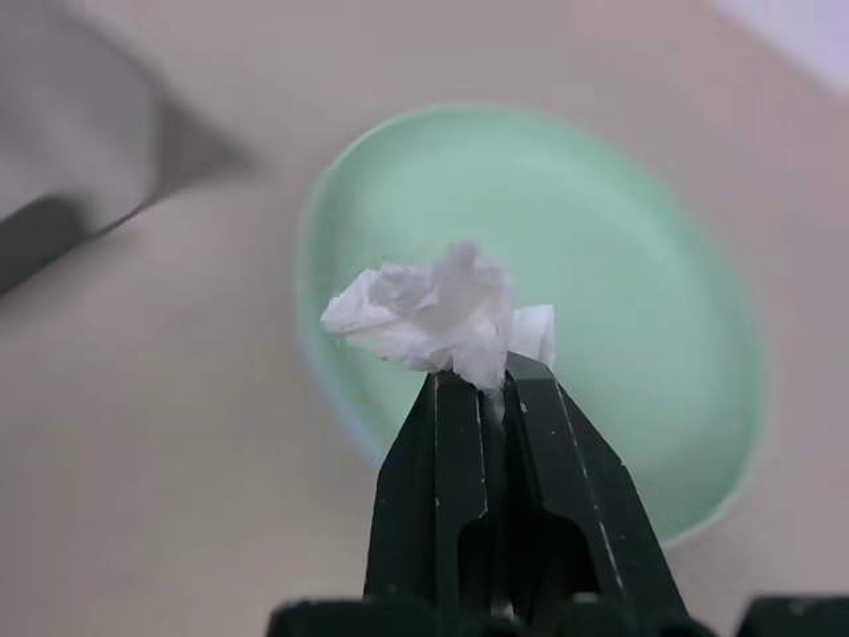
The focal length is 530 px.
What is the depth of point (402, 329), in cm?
8.7
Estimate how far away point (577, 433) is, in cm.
7.0
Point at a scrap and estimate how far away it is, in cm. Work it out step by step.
Location: (433, 311)
Opposite edges: (423, 371), (475, 244)
Apparent size = √((475 − 423)² + (371 − 244)²) = 137 px
Actual size ≈ 2.3 cm
Depth = focal length × actual size / apparent size = 530 × 2.3 / 137 = 8.9 cm
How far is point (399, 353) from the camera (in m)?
0.086
